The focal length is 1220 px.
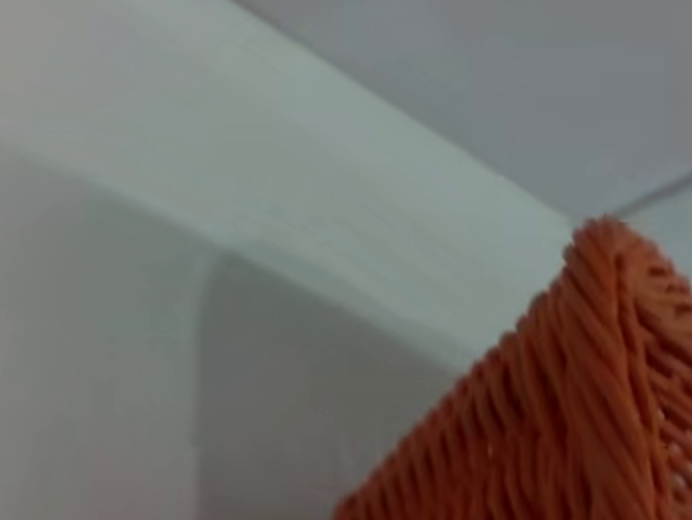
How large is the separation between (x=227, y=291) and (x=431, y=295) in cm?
9.5

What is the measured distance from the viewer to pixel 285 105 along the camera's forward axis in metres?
0.365

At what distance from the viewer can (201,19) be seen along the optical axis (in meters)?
0.352

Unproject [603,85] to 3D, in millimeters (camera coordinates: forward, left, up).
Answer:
(416, -87, 59)

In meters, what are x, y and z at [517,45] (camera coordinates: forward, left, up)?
(0.396, -0.055, 0.069)

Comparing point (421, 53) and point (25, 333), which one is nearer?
point (25, 333)

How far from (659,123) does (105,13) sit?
211 mm

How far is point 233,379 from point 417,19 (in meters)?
0.146

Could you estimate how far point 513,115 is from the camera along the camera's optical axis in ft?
1.396

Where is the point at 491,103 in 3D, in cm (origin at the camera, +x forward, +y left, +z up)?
(41.9, -5.0, 5.4)

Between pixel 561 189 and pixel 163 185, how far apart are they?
206 millimetres

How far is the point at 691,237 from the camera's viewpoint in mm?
505

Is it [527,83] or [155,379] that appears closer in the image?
[155,379]

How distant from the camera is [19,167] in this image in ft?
0.884

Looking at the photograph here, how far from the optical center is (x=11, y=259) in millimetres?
255

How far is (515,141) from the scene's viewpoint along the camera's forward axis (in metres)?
0.438

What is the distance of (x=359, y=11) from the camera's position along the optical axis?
37.6cm

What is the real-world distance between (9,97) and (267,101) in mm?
97

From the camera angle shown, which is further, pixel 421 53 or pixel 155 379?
pixel 421 53

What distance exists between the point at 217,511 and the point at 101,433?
33 millimetres

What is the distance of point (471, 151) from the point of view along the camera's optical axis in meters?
0.441
